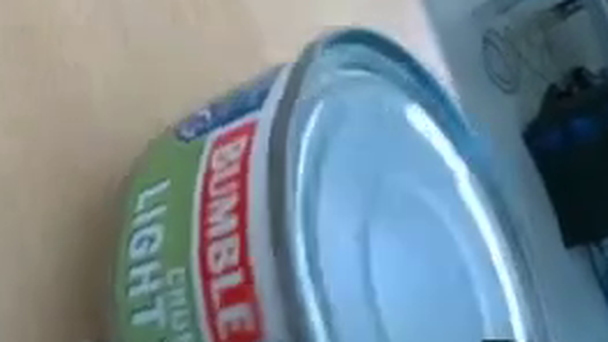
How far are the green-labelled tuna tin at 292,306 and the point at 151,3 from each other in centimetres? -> I'd say 8.4 centimeters.
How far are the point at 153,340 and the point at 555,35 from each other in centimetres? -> I'd say 313.0 centimeters.
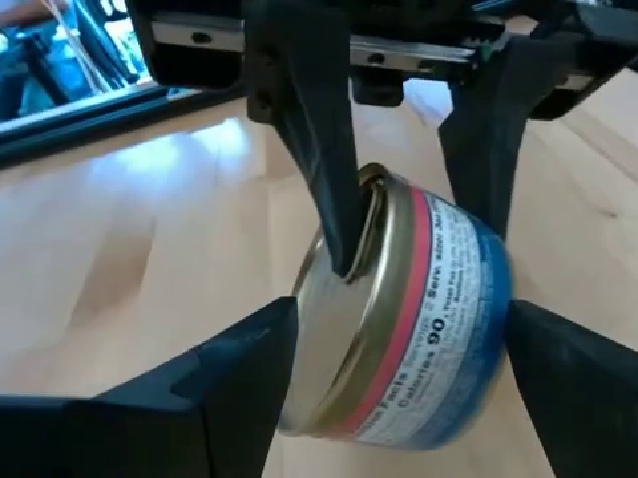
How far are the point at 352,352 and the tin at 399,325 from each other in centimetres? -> I'd say 1.3 centimeters.
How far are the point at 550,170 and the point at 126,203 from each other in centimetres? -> I'd say 35.1 centimeters.
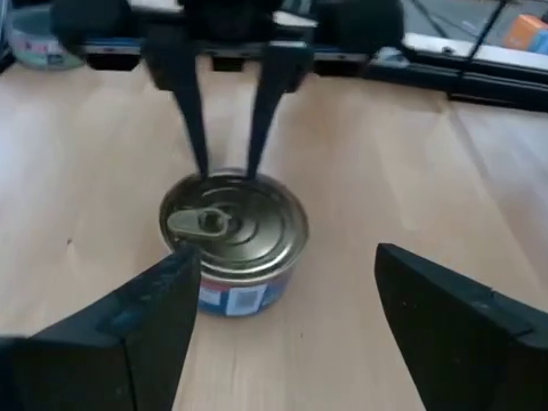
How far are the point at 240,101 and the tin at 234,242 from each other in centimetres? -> I'd say 23.2 centimeters.
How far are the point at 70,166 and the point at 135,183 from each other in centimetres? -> I'd say 5.2 centimeters.
